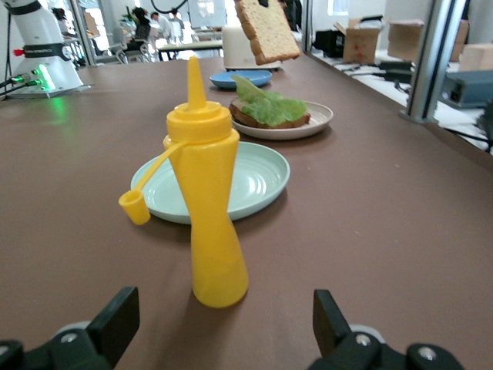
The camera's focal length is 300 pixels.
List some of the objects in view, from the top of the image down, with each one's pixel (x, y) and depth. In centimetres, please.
cardboard box: [404, 36]; 126.2 cm
cardboard box: [360, 45]; 120.9 cm
white toaster: [237, 53]; 111.7 cm
blue plate: [258, 78]; 93.2 cm
gray metal box: [469, 89]; 63.6 cm
green lettuce: [271, 109]; 54.2 cm
white plate: [320, 115]; 59.2 cm
yellow squeeze bottle: [203, 167]; 18.1 cm
light green plate: [260, 174]; 40.4 cm

